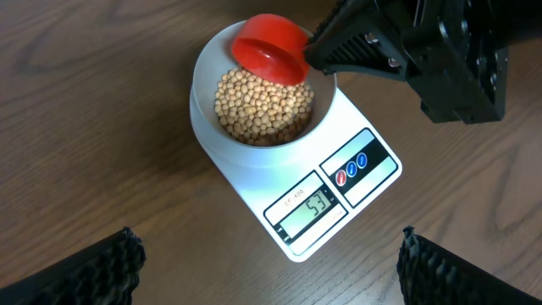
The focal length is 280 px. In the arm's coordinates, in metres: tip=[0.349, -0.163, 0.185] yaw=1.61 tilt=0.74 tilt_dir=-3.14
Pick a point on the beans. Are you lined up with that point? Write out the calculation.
Beans: pixel (263, 107)
Where the gripper would land, going straight down: (266, 238)
Gap right in the image ~ -0.003 m
Gap up in the image ~ 0.115 m
Image right, in the arm's axes = (cos(yaw), sin(yaw)) = (cos(1.61), sin(1.61)) = (-0.039, 0.999)
Image up, in the arm's axes = (-sin(yaw), cos(yaw)) = (-0.999, -0.039)
Move = gap right * image right + gap up * image up = -0.003 * (-0.039, 0.999) + 0.115 * (-0.999, -0.039) = (-0.115, -0.007) m
New position = tip + move = (0.349, -0.163) + (-0.115, -0.007) = (0.234, -0.170) m
Distance to move = sqrt((-0.115)**2 + (-0.007)**2) = 0.115 m
Lined up (within 0.02 m)? 0.115 >= 0.02, so no
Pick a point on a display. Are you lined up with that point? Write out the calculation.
Display: pixel (306, 207)
Where the gripper would land, going straight down: (266, 238)
Gap right in the image ~ 0.040 m
Gap up in the image ~ 0.028 m
Image right, in the arm's axes = (cos(yaw), sin(yaw)) = (cos(1.61), sin(1.61)) = (-0.039, 0.999)
Image up, in the arm's axes = (-sin(yaw), cos(yaw)) = (-0.999, -0.039)
Move = gap right * image right + gap up * image up = 0.040 * (-0.039, 0.999) + 0.028 * (-0.999, -0.039) = (-0.030, 0.039) m
New position = tip + move = (0.349, -0.163) + (-0.030, 0.039) = (0.319, -0.124) m
Distance to move = sqrt((-0.030)**2 + 0.039**2) = 0.049 m
Lined up (within 0.02 m)? 0.049 >= 0.02, so no
